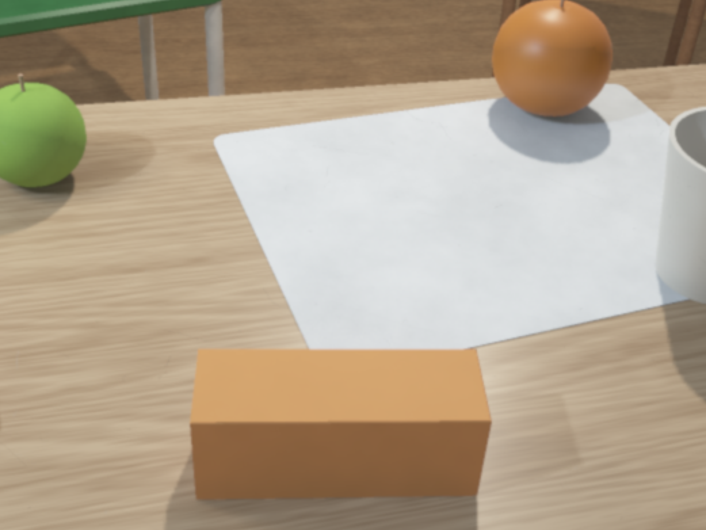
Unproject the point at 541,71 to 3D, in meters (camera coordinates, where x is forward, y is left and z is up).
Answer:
(0.646, -0.125, 0.129)

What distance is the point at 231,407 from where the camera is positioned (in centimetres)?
39.4

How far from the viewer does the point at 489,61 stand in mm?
2454

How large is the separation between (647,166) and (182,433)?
1.213 ft

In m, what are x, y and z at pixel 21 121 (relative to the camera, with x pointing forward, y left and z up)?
(0.555, 0.187, 0.081)

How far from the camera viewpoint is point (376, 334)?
503 millimetres

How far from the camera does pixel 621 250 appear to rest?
1.874ft

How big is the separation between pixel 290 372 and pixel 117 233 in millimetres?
195

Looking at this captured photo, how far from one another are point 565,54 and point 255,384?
35.2 cm

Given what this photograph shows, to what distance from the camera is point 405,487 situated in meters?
0.42

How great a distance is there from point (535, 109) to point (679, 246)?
0.18m

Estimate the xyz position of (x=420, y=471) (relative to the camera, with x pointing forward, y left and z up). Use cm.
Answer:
(41.2, -2.9, -8.7)

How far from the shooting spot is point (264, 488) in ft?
1.36

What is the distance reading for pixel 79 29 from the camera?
2.47 meters

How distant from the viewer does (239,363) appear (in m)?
0.41

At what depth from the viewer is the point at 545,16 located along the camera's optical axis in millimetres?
649
